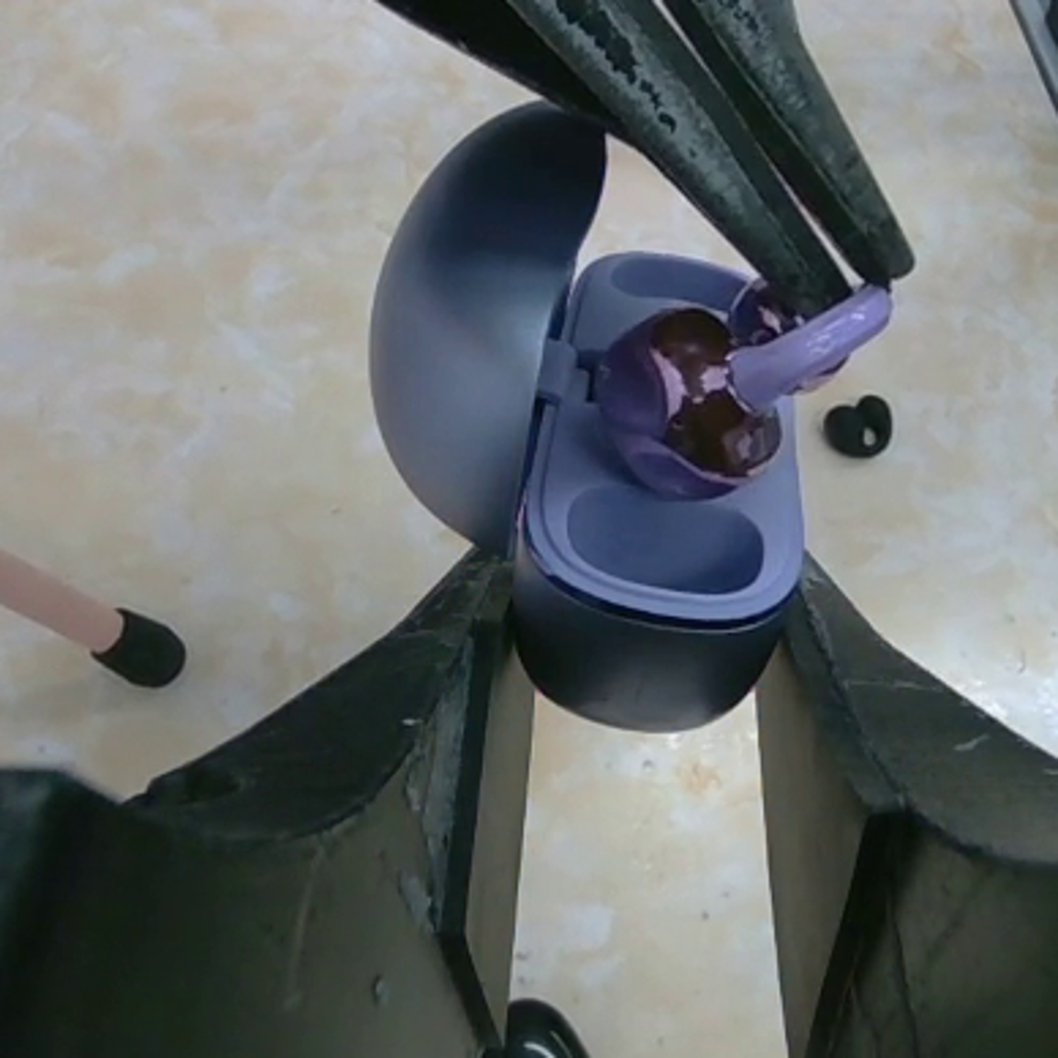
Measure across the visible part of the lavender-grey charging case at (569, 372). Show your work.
Real span ≈ 5.9 cm
Opposite edges: (439, 168), (763, 673)
Apparent span = √((763 - 439)² + (673 - 168)²) = 600 px
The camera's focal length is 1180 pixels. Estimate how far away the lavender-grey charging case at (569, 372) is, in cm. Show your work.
Distance from the camera = focal length × real span / apparent span = 1180 × 5.9 / 600 = 11.6 cm
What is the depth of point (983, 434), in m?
0.449
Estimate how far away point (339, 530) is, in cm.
41.0
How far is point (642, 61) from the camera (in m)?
0.091
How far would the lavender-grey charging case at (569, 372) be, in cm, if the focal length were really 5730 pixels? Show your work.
Distance from the camera = focal length × real span / apparent span = 5730 × 5.9 / 600 = 56.3 cm
